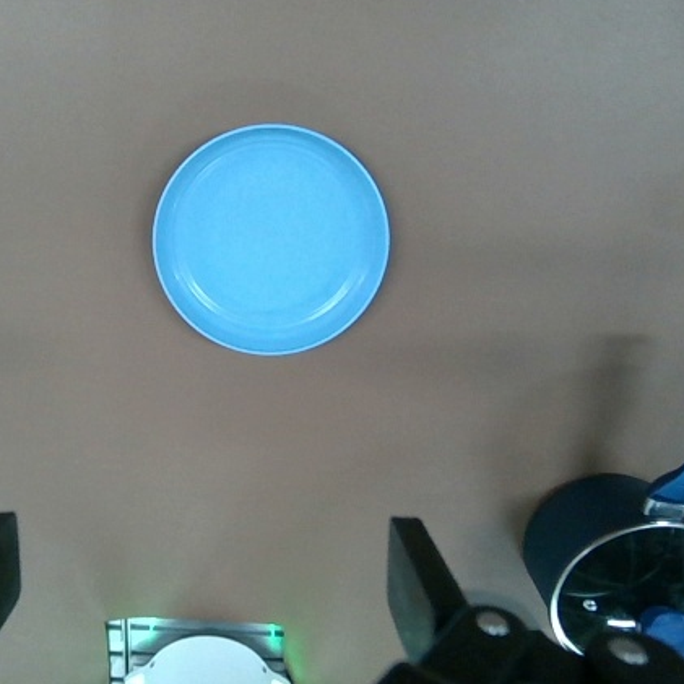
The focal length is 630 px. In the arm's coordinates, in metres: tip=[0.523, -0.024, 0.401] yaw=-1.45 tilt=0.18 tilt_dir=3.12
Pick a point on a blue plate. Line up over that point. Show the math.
Blue plate: pixel (270, 228)
Going straight down, the gripper lands at: (245, 238)
Offset right in the image ≈ 0.022 m
Offset up in the image ≈ 0.008 m
Image right, in the arm's axes = (cos(yaw), sin(yaw)) = (cos(-1.45), sin(-1.45)) = (0.121, -0.993)
Image up, in the arm's axes = (-sin(yaw), cos(yaw)) = (0.993, 0.121)
Move = offset right × image right + offset up × image up = 0.022 × (0.121, -0.993) + 0.008 × (0.993, 0.121) = (0.011, -0.021) m
New position = tip + move = (0.523, -0.024) + (0.011, -0.021) = (0.534, -0.045) m
Distance to move = √(0.011² + (-0.021)²) = 0.024 m
Lined up before moving (within 0.02 m)? 0.024 ≥ 0.02, so no
